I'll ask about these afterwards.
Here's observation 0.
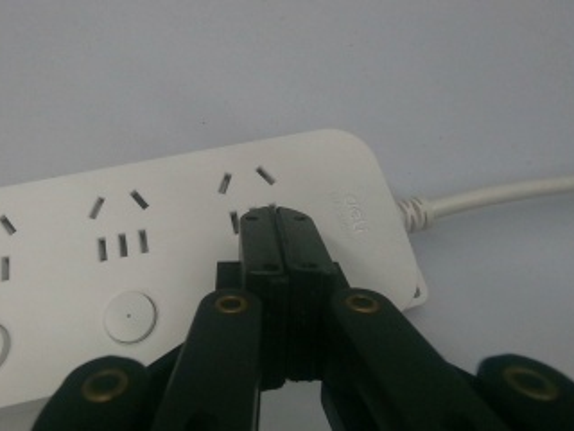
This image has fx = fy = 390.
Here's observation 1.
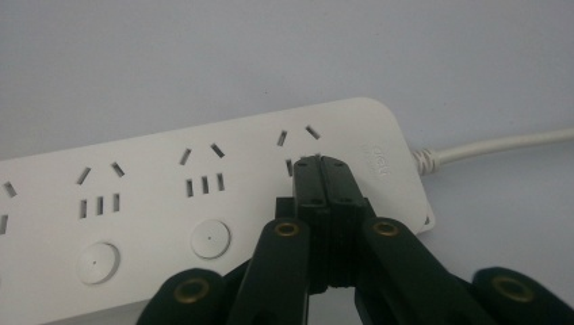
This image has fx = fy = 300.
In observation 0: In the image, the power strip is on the left.
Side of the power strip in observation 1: left.
